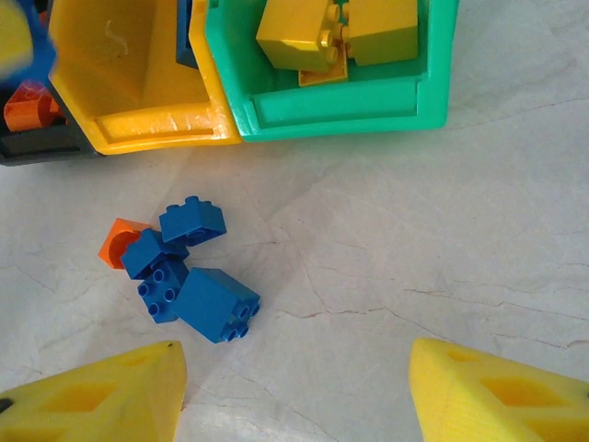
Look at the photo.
Q: Does a tool sliding straight from the blue brick located at x=193, y=223 to the hollow yellow lego located at x=299, y=31 move toward the image's right edge?
A: Yes
Q: With the origin at the hollow yellow lego located at x=299, y=31 and x increasing to the right in the image, is the blue brick located at x=193, y=223's x coordinate negative or positive?
A: Negative
Q: A horizontal line sweeps down the photo from the top edge. Which of the blue brick located at x=193, y=223 or the hollow yellow lego located at x=299, y=31 does it touch first?
A: The hollow yellow lego
